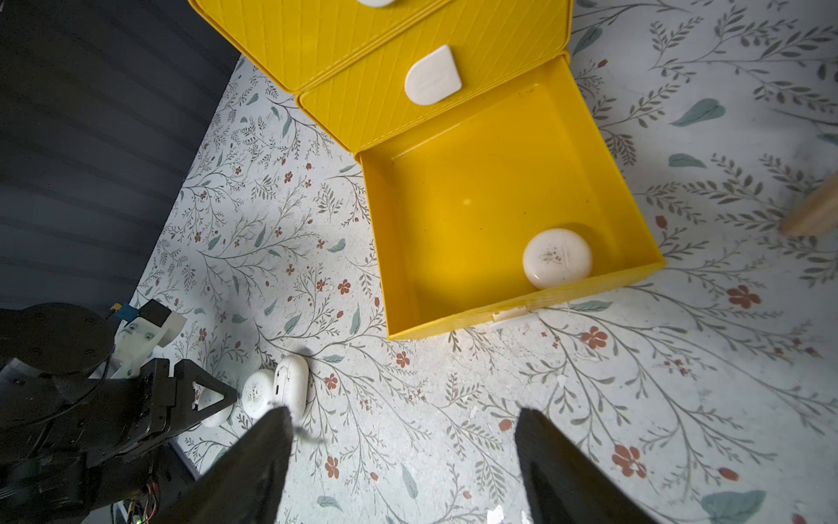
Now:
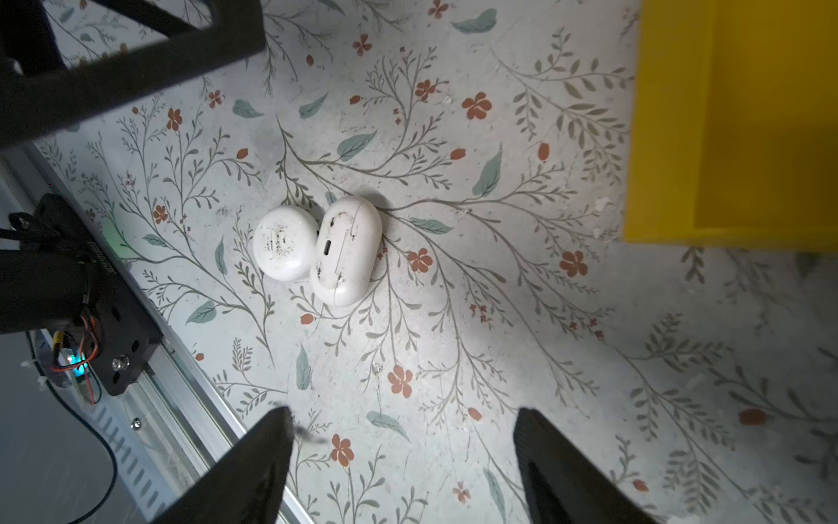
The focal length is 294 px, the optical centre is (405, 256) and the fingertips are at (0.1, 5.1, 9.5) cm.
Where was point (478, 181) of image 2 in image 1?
[351, 326]
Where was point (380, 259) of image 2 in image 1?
[311, 387]
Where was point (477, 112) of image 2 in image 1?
[344, 289]
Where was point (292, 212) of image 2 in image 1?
[261, 373]
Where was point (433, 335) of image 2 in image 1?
[344, 428]
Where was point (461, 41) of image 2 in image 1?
[332, 257]
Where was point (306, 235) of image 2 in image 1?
[268, 385]
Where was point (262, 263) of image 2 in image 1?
[247, 410]
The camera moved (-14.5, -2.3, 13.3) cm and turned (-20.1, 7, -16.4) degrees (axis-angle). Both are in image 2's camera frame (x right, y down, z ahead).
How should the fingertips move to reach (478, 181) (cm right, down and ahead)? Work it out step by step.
In image 1: (351, 326)
Lens distortion: small
With the camera's turn undone = (351, 326) rotated by (20.1, -7, 16.4) degrees = (311, 200)
Disparity in x = 311 − 478 = -167 px
Pixels from centre = 311 − 405 = -94 px
Depth = (focal length × move right − pixels from centre × move ahead) / disparity = (294 × (-14.5) − (-94) × 13.3) / (-167) = (-4263 − (-1250.2)) / (-167) = -3012.8 / (-167) = 18.0 cm
Right of the camera ≈ 4.4 cm
Down from the camera ≈ -4.3 cm
Offset = (right, down, depth) − fingertips = (4.4, -4.3, 18.0) − (0.1, 5.1, 9.5) = (4.3, -9.4, 8.5) cm
Between the fingers? no
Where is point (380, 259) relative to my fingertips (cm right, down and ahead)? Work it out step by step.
In image 1: (311, 387)
Lens distortion: small
With the camera's turn undone = (311, 387) rotated by (20.1, -7, 16.4) degrees = (260, 246)
Disparity in x = 260 − 380 = -120 px
Pixels from centre = 260 − 405 = -145 px
Depth = (focal length × move right − pixels from centre × move ahead) / disparity = (294 × (-14.5) − (-145) × 13.3) / (-120) = (-4263 − (-1928.5)) / (-120) = -2334.5 / (-120) = 19.5 cm
Right of the camera = (x − centre x) × depth / focal length = (380 − 405) × 19.5 / 294 = -1.7 cm
Down from the camera = (y − centre y) × depth / focal length = (259 − 256) × 19.5 / 294 = 0.2 cm
Offset = (right, down, depth) − fingertips = (-1.7, 0.2, 19.5) − (0.1, 5.1, 9.5) = (-1.8, -4.9, 10.0) cm
Between the fingers? no
